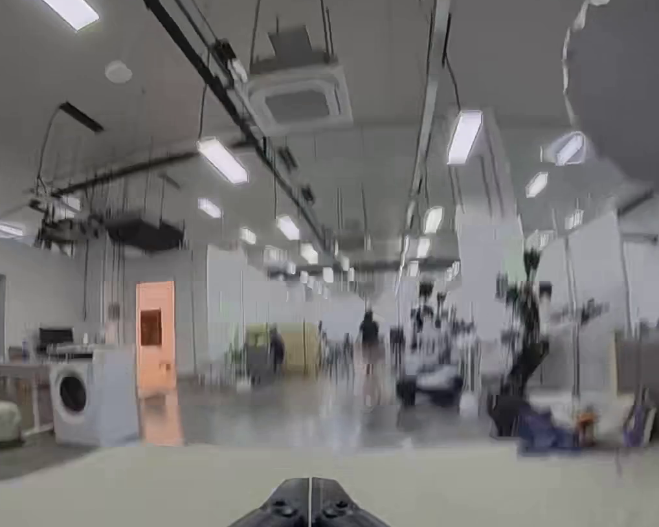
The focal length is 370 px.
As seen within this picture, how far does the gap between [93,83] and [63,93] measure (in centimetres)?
64.5

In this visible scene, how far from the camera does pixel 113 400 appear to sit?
255.2 cm

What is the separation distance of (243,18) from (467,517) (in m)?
5.697

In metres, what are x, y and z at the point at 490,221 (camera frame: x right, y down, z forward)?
(2.917, -0.830, 6.340)

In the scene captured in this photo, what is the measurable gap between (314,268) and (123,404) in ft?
18.429

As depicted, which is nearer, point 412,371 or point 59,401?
point 59,401

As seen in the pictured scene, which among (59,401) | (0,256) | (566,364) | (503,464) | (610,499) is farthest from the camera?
(0,256)

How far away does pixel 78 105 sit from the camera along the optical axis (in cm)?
526.8

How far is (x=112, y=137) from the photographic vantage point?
634.5 centimetres

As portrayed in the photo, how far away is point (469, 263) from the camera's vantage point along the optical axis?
6291 mm

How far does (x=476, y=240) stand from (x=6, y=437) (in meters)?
6.786

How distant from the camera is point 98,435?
2298 millimetres

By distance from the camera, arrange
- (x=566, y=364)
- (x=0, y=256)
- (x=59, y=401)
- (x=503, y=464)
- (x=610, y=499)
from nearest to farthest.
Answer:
1. (x=610, y=499)
2. (x=503, y=464)
3. (x=59, y=401)
4. (x=566, y=364)
5. (x=0, y=256)

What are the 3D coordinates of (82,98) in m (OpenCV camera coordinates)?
(-4.189, -3.084, 5.135)

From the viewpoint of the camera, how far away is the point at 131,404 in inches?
108.88

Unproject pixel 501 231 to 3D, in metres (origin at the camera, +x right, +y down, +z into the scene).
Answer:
(3.092, -0.657, 6.236)

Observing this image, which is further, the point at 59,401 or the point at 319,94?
the point at 319,94

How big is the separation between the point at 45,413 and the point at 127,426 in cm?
91.5

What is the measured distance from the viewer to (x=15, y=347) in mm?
5066

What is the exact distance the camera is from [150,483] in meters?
0.818

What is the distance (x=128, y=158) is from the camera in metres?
6.940

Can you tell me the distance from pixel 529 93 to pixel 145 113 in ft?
22.641

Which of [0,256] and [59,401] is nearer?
[59,401]
